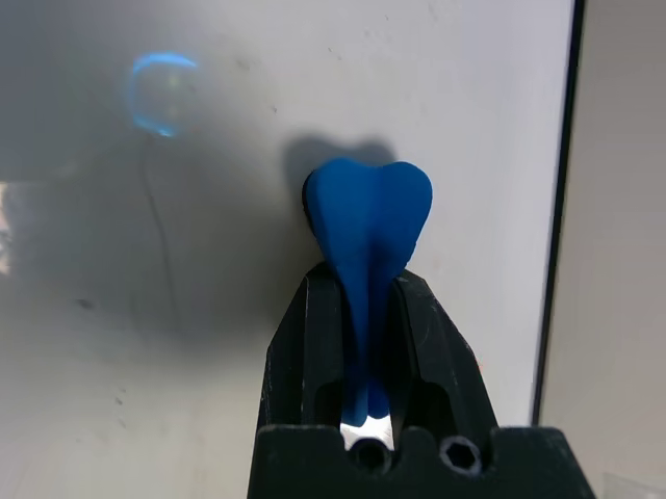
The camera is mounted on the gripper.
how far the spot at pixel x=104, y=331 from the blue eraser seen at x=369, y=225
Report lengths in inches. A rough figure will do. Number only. 3
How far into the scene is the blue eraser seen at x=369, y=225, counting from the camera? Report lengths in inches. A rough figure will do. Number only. 4
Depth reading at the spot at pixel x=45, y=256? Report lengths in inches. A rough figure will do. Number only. 4
